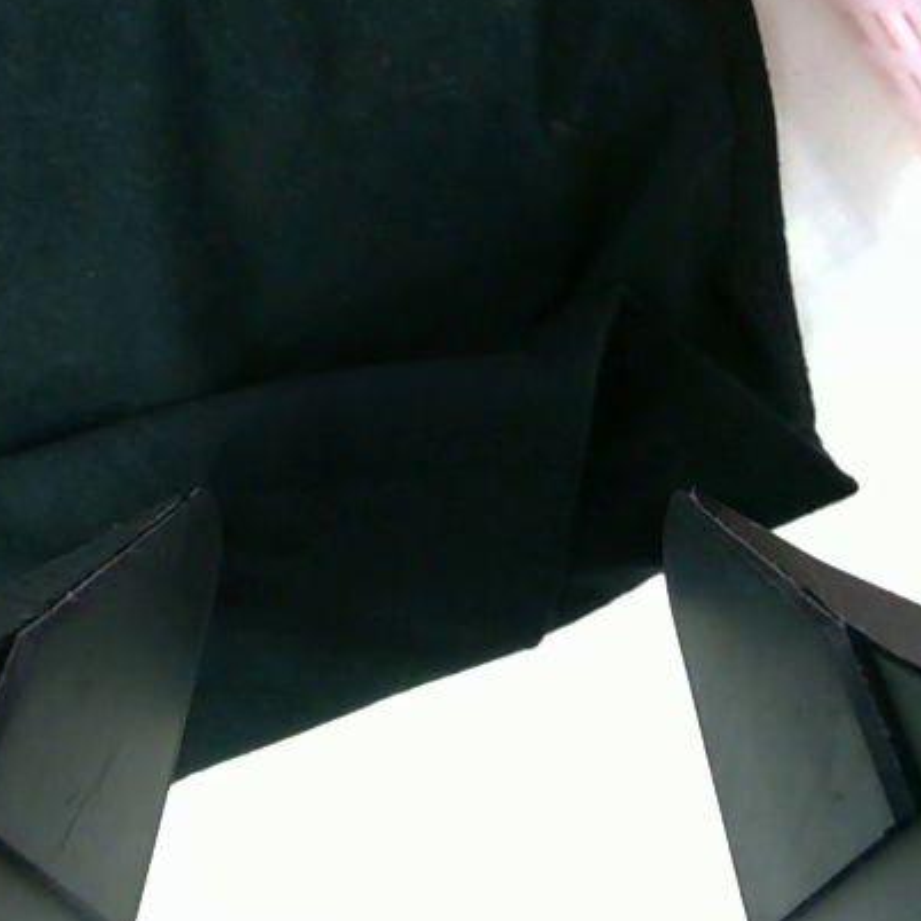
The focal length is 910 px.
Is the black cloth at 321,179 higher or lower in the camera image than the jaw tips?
The black cloth at 321,179 is higher in the camera image.

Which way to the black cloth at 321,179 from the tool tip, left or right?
My answer: left.

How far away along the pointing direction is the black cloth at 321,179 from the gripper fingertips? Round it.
About 2 in along the axis.

